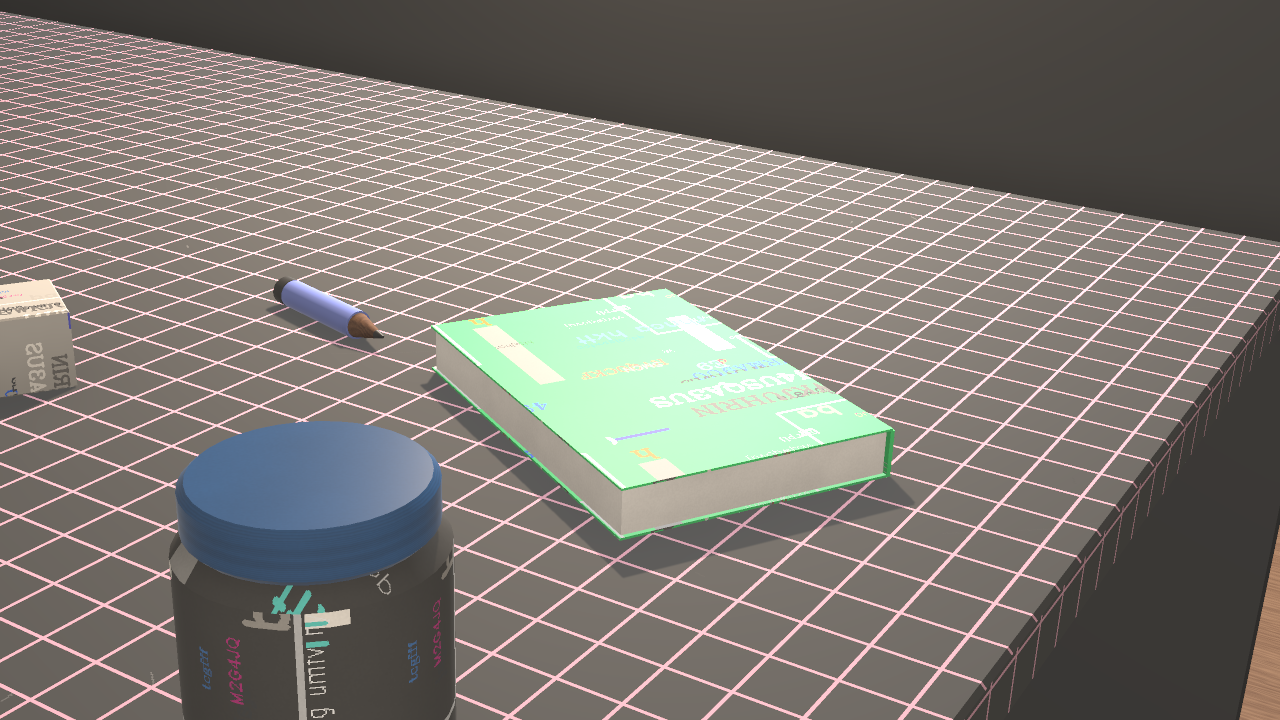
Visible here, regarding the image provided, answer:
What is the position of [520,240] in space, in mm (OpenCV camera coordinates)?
(-69, -69, 920)

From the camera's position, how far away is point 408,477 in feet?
1.321

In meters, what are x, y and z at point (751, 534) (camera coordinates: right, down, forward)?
(0.042, 0.066, 0.598)

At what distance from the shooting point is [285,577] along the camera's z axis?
0.377 meters

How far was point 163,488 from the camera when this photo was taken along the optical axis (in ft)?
2.025

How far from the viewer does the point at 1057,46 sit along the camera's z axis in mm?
1000

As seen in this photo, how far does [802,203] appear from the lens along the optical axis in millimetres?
1009

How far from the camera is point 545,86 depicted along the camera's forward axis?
3.994ft

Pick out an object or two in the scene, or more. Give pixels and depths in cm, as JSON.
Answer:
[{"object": "marker", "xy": [325, 309], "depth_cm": 77.4}]

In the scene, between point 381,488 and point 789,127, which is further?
point 789,127

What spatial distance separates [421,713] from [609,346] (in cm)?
32.3

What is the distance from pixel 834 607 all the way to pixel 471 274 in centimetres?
37.4

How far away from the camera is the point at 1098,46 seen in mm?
987

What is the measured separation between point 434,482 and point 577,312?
353mm

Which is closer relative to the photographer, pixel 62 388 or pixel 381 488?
pixel 381 488

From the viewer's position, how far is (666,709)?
491 millimetres

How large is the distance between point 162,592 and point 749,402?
0.246 meters

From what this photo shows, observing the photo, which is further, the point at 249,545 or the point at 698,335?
the point at 698,335
